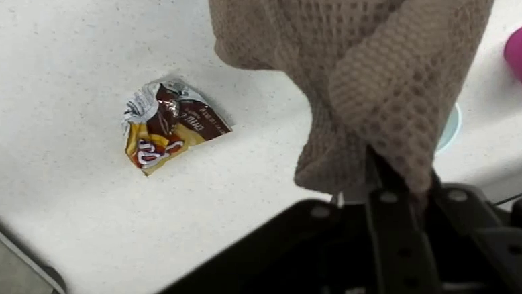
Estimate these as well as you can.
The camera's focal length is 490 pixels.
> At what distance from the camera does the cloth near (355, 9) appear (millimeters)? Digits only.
151
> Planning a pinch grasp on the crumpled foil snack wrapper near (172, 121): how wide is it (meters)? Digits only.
0.094
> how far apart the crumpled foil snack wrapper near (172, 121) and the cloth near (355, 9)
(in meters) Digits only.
0.393
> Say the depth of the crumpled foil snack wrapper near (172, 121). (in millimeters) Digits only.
510
